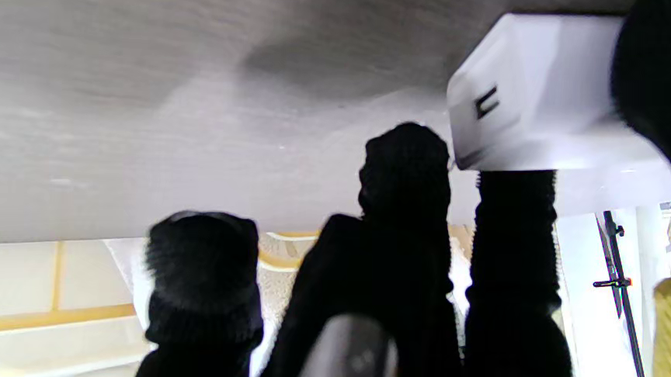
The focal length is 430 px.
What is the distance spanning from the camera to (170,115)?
0.358ft

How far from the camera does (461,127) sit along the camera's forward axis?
94mm

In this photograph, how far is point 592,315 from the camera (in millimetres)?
1032

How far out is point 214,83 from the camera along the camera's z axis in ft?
0.305

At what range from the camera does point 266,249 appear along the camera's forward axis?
53.1 cm

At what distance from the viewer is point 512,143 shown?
8.0 cm

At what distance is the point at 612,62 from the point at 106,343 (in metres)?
0.451

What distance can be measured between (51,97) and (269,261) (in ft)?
1.469

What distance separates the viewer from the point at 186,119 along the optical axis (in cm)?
11.4

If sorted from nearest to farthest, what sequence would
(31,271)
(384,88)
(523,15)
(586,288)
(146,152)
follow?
(523,15) → (384,88) → (146,152) → (31,271) → (586,288)

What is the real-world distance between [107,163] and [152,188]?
0.044m

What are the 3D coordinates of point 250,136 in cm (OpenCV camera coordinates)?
(-2.6, -1.7, 13.3)

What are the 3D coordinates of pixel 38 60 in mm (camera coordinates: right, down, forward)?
(-53, -23, 77)

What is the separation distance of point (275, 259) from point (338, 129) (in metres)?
0.418

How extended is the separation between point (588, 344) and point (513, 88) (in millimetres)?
1180

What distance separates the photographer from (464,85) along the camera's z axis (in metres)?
0.091

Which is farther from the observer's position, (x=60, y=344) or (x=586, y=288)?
(x=586, y=288)

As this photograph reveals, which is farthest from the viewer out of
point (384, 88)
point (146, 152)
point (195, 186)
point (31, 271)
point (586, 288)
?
point (586, 288)

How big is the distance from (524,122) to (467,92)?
1.8 cm

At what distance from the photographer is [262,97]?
0.340 feet

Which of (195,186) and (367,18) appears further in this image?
(195,186)

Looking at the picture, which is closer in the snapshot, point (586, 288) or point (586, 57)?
point (586, 57)

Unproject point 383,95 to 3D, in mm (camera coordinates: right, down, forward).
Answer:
(13, -24, 109)
